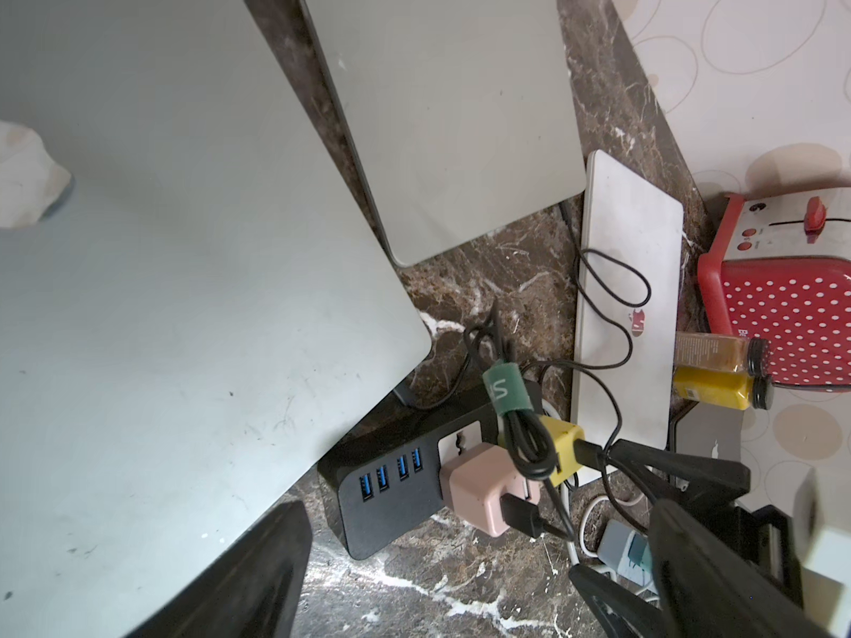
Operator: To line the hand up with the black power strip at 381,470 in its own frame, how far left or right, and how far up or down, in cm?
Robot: Left by 5.0cm / down by 6.8cm.
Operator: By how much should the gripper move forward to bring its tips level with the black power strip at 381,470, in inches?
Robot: 3.0in.
